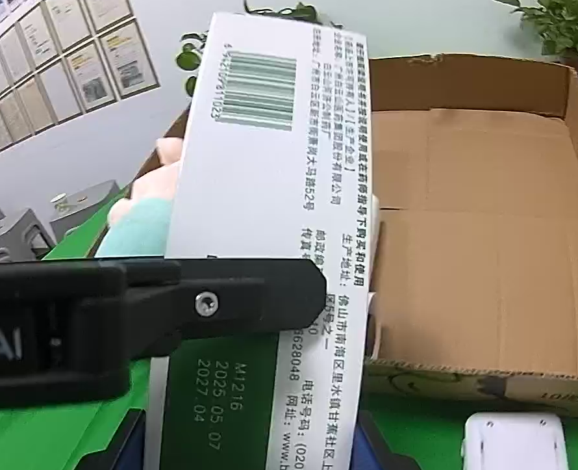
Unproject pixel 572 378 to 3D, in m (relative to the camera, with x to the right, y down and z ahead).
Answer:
(0.152, 0.065, 0.161)

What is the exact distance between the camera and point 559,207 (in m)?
0.301

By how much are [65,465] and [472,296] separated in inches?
12.94

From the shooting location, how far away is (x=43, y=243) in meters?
1.847

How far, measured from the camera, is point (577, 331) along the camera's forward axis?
22.8 cm

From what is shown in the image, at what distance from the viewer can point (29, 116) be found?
1.783 m

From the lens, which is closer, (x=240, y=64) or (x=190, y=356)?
(x=190, y=356)

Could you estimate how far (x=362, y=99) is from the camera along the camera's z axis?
126 millimetres

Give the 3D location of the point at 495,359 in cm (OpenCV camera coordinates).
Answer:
(14.3, 7.7, 23.7)

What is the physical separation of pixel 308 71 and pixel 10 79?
91.03 inches

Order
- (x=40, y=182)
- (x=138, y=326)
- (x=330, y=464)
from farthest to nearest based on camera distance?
(x=40, y=182) → (x=330, y=464) → (x=138, y=326)

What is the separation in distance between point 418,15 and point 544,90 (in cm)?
85.3

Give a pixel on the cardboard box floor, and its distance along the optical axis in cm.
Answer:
(491, 251), 29.4 cm

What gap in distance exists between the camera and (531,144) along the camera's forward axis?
35.8 centimetres

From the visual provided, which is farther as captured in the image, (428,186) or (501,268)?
(428,186)

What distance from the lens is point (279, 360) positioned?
10.1cm

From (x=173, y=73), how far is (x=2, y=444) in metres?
1.451

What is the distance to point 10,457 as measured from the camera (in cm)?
23.0
